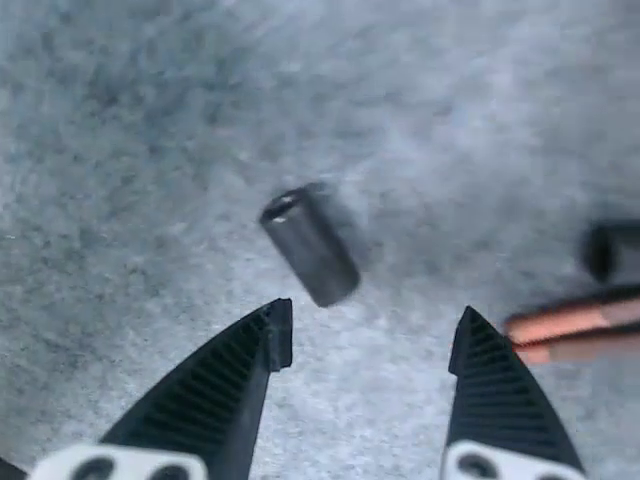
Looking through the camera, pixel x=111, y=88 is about 12.6 cm away.
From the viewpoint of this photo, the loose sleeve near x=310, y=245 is 13.0 cm away.
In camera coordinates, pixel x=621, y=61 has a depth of 12.2 cm.
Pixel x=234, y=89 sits 12.6 cm from the camera.
